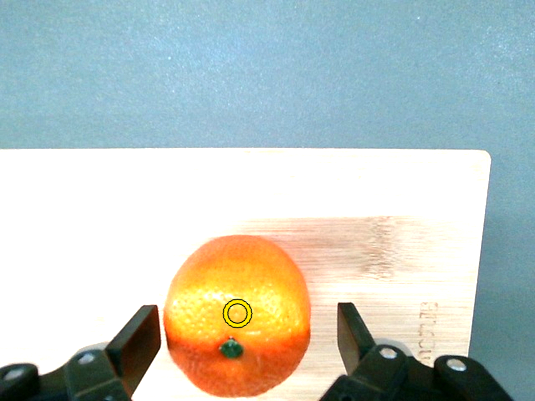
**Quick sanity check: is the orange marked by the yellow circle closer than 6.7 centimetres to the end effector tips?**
Yes

